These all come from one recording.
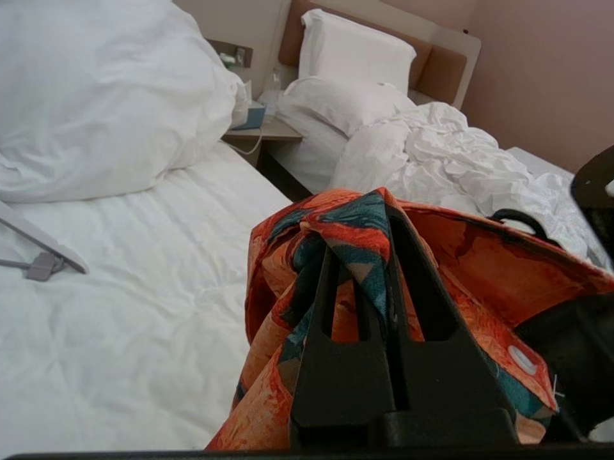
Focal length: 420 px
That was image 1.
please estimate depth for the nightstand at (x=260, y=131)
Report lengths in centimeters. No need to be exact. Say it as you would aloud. One hundred seventy-three centimetres
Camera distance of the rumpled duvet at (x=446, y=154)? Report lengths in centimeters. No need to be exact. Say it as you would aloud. One hundred thirty-one centimetres
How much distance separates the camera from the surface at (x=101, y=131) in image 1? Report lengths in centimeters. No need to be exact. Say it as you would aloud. Eighty-three centimetres
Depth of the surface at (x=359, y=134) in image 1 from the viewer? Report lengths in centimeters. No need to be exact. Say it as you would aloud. One hundred forty-four centimetres
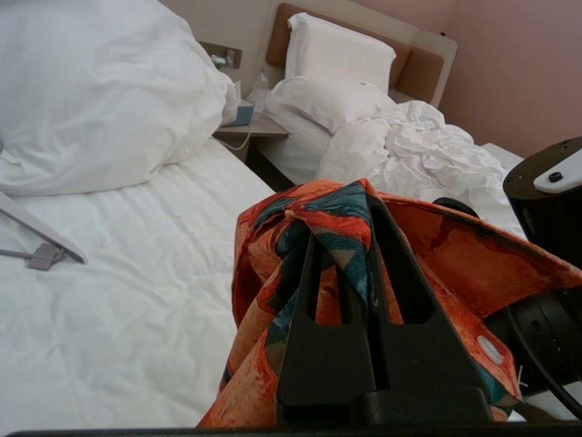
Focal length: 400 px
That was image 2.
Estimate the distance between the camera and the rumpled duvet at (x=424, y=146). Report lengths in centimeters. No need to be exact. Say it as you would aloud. One hundred thirty-three centimetres
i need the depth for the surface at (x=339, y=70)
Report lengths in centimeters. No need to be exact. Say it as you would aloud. One hundred ninety-three centimetres
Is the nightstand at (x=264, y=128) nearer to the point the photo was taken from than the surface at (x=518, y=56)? Yes
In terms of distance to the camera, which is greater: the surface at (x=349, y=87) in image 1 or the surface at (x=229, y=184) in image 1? The surface at (x=349, y=87) in image 1
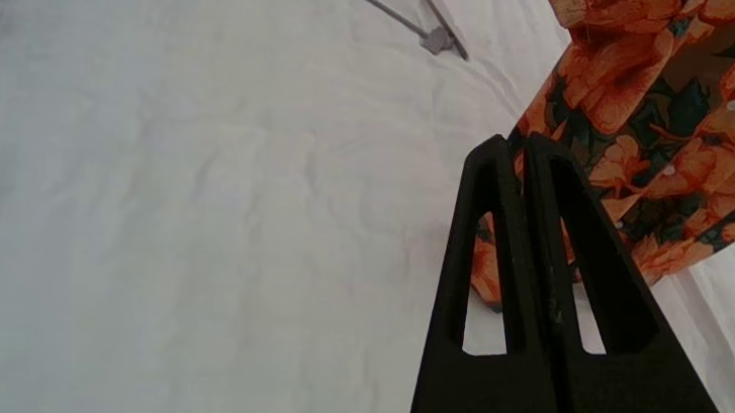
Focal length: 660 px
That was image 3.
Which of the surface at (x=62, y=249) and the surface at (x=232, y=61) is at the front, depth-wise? The surface at (x=62, y=249)
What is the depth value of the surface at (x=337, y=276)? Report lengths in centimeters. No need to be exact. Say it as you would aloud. Seventy-five centimetres
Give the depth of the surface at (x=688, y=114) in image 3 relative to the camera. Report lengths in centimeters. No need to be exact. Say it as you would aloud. Forty-eight centimetres
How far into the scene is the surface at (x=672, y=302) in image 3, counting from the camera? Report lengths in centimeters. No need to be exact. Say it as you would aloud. Eighty-two centimetres
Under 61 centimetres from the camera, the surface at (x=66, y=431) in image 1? Yes
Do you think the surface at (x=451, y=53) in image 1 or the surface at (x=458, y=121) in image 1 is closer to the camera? The surface at (x=458, y=121) in image 1
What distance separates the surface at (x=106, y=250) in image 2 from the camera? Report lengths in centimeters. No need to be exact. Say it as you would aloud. Seventy-one centimetres
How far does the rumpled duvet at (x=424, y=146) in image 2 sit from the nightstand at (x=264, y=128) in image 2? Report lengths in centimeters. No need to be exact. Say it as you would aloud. Seventy-four centimetres
